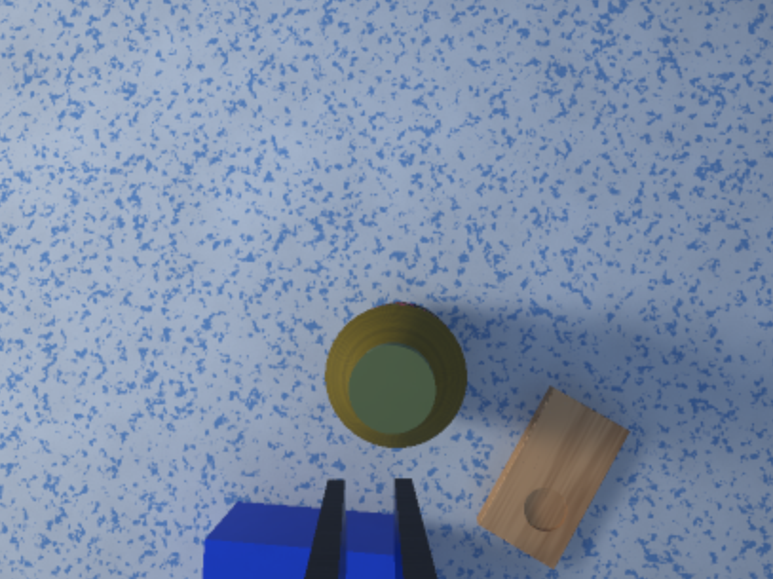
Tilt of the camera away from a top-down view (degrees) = 3
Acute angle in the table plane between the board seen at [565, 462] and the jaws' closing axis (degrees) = 60
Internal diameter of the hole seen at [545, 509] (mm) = 21
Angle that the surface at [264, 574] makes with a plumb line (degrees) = 90
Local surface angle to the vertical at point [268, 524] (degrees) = 0
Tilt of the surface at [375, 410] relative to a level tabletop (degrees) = 0
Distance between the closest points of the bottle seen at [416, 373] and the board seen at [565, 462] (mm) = 46
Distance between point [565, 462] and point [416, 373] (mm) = 141
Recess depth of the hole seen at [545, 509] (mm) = 3
